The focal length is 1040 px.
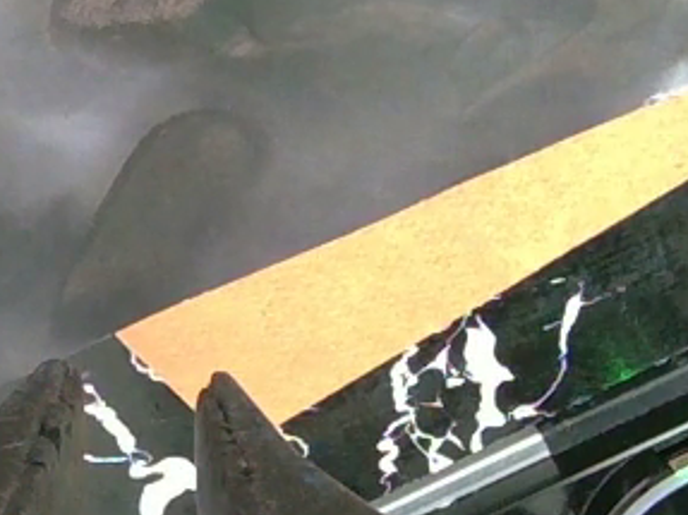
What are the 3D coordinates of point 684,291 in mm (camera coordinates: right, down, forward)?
(83, 8, 279)

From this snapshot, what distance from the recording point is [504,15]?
0.702ft

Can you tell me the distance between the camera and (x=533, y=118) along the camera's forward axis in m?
0.23

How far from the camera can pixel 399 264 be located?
0.804ft

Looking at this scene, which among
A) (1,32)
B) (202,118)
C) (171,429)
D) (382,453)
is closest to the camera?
(1,32)

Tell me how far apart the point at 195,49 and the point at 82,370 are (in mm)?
86

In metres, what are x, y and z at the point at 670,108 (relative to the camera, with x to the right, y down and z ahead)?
(0.069, -0.032, 0.240)

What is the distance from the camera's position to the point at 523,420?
0.29 metres

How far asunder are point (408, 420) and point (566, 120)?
0.301 ft

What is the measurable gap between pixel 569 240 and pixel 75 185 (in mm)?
116

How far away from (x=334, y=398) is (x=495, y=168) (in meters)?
0.07

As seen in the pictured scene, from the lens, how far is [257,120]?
0.21m

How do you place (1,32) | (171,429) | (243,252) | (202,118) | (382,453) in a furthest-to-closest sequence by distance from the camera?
1. (382,453)
2. (171,429)
3. (243,252)
4. (202,118)
5. (1,32)

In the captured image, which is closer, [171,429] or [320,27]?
[320,27]

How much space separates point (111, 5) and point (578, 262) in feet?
0.43

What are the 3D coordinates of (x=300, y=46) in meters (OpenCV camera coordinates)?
(-0.009, -0.041, 0.205)

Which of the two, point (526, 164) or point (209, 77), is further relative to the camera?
point (526, 164)

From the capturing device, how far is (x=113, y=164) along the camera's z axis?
0.21m

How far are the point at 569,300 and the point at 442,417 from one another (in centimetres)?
4.5

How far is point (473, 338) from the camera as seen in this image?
10.62 inches

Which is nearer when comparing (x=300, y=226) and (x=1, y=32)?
(x=1, y=32)

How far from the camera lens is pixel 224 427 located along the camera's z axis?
0.12 m

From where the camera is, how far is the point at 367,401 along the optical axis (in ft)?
0.90
